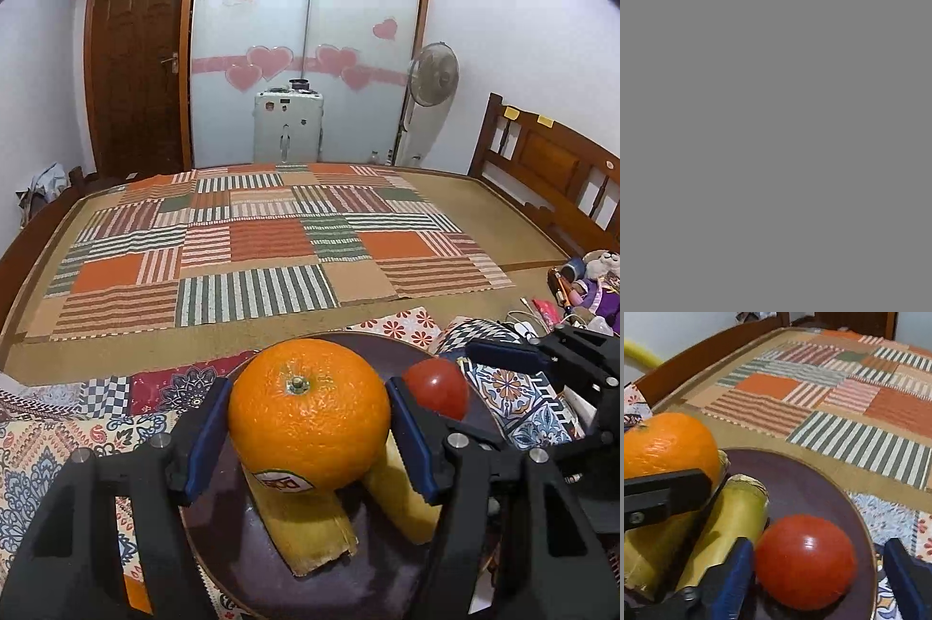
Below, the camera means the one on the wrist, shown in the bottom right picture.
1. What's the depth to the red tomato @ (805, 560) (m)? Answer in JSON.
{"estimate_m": 0.108}
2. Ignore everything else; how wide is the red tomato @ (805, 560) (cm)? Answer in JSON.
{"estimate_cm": 4.8}
